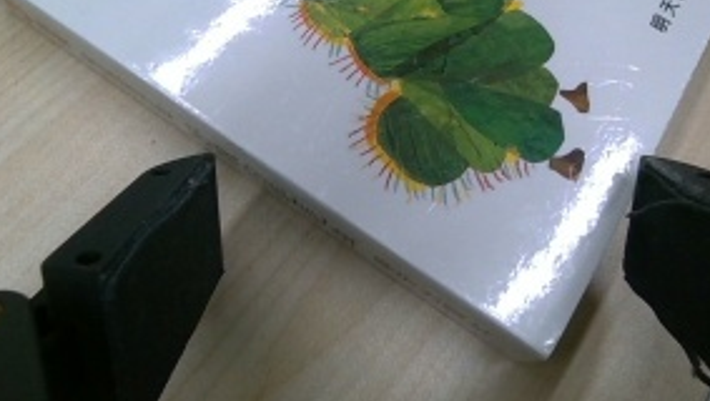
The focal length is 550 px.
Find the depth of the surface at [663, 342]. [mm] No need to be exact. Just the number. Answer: 110
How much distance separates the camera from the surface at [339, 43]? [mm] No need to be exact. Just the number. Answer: 102
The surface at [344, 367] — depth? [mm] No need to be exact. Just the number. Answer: 104
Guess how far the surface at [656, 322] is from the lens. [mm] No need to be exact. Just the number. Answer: 110
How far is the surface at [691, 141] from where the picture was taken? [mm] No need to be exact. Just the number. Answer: 122
